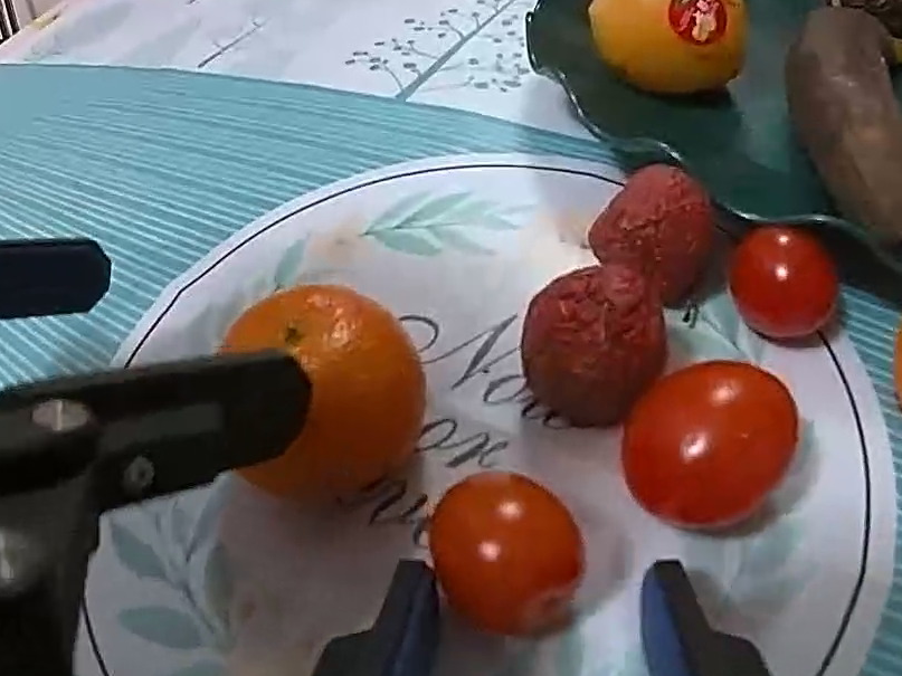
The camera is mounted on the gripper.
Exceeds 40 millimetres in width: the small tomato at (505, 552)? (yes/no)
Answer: no
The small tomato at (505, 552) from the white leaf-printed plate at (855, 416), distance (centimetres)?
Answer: roughly 9.3 centimetres
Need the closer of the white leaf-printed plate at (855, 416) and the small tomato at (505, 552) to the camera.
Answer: the small tomato
